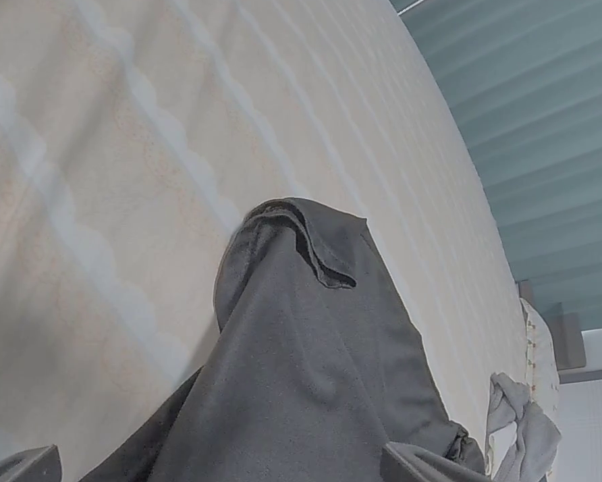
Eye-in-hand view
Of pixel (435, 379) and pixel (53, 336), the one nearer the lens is pixel (53, 336).
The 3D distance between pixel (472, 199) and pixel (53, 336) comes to 973 millimeters.
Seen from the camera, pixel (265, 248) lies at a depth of 187 millimeters.
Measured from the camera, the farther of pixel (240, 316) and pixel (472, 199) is pixel (472, 199).
